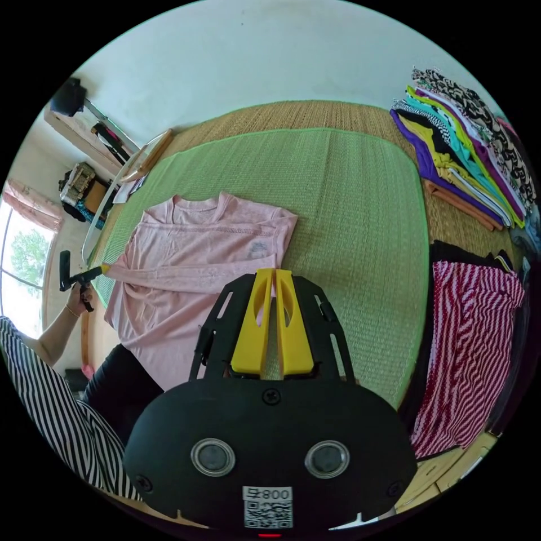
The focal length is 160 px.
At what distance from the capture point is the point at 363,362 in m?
0.26

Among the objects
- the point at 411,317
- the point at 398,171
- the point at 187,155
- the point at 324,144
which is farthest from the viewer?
the point at 187,155

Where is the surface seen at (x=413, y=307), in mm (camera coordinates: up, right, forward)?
(-68, 299, 255)

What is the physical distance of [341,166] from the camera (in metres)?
0.38

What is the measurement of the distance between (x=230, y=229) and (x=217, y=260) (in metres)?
0.09

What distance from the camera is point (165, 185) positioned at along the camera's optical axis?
64.0 centimetres

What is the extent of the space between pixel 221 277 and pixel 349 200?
0.38 meters

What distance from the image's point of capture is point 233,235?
0.41 metres

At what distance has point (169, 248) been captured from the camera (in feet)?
1.60

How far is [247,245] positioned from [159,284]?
33.5cm

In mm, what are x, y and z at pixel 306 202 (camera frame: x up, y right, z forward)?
(188, 84, 378)

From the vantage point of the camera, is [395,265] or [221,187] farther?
[221,187]

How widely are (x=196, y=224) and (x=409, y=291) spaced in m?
0.63

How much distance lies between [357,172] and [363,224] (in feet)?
0.59

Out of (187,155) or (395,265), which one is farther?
(187,155)

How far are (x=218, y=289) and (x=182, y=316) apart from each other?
0.14 m

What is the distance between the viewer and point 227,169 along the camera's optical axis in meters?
0.51

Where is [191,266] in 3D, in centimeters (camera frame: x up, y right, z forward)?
(2.7, -24.2, 43.0)

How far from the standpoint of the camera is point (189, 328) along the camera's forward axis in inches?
14.51

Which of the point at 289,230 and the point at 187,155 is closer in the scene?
the point at 289,230

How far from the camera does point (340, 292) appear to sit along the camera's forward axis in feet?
1.02

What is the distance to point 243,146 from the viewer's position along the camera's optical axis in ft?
1.72

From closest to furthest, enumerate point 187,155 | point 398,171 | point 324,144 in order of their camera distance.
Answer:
1. point 398,171
2. point 324,144
3. point 187,155
